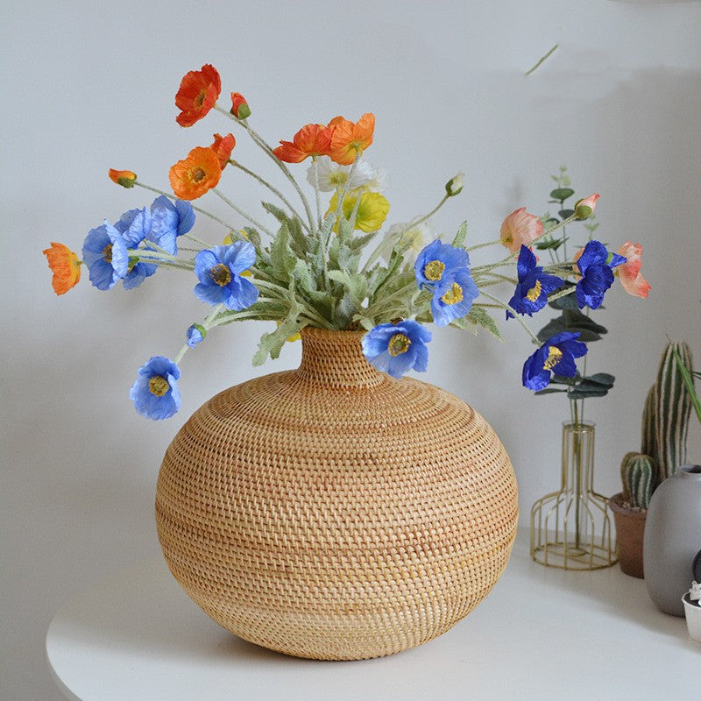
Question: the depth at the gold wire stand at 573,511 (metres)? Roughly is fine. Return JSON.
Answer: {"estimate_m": 2.07}

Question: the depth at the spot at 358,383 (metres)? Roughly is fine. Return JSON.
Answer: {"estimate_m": 1.58}

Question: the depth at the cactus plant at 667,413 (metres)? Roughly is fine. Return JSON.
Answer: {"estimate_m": 1.80}

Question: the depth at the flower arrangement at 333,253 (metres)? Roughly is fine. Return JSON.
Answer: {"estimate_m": 1.58}

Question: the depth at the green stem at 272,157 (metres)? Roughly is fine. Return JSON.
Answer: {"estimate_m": 1.57}

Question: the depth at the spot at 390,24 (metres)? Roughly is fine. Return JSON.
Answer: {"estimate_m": 1.95}

